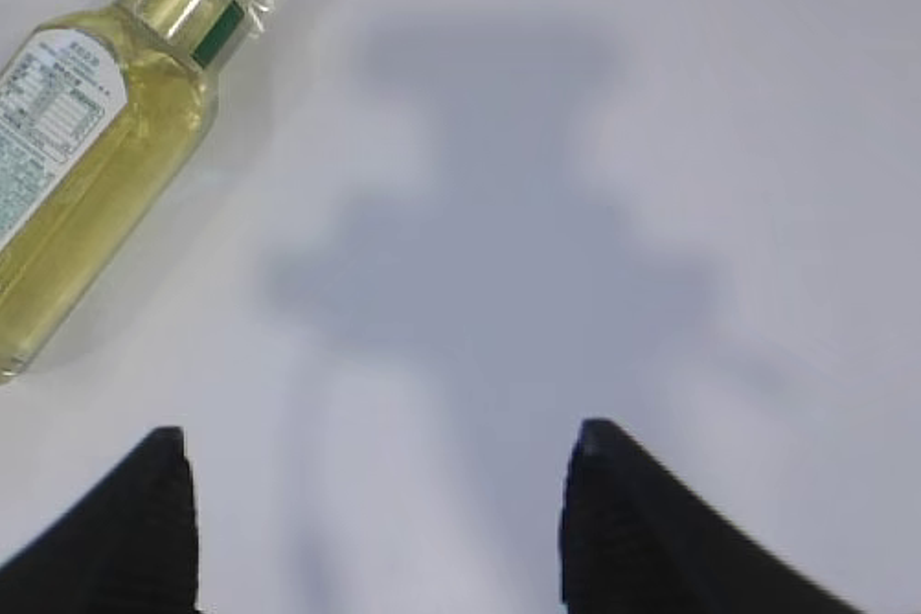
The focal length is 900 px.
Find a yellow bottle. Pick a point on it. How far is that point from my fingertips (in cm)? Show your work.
Where the fingertips would meet: at (373, 449), depth ~ 12.1 cm
Yellow bottle: at (98, 109), depth ~ 31.2 cm
Ahead = object depth - fingertip depth = 31.2 - 12.1 = 19.1 cm
Right of the fingertips ~ -9.7 cm
Down from the fingertips ~ -7.7 cm
Straight-line distance = sqrt(ahead**2 + right**2 + down**2) = sqrt(19.1**2 + (-9.7)**2 + (-7.7)**2) = 22.8 cm
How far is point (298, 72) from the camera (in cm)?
37.0
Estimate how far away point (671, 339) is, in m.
0.337
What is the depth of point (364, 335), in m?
0.351
